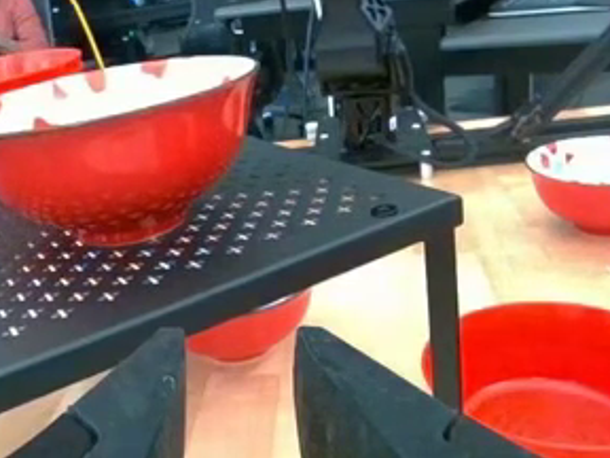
Looking through the camera, the spot at column 104, row 437 is about 66 millimetres away.
From the viewpoint of this photo, the spot at column 126, row 374 is 82 millimetres away.
The spot at column 352, row 208 lies at roughly 272 millimetres from the camera.
Depth comparison of the spot at column 337, row 5 and the spot at column 195, row 278: the farther is the spot at column 337, row 5.
The Euclidean distance from the spot at column 195, row 278 to the spot at column 104, row 437 measures 161 millimetres.
Relative to the camera, the spot at column 568, row 363 is deeper than the spot at column 284, row 215 by 129 millimetres.
